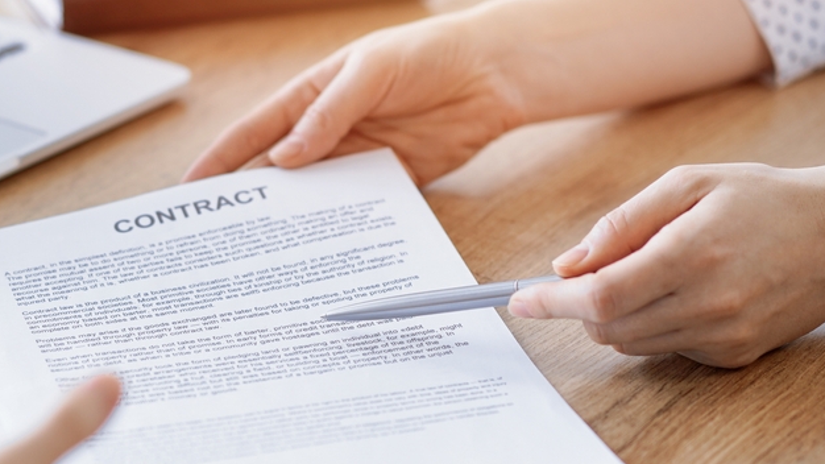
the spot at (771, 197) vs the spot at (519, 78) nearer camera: spot at (771, 197)
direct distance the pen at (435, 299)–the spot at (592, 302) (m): 0.054
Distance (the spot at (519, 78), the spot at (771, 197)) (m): 0.168
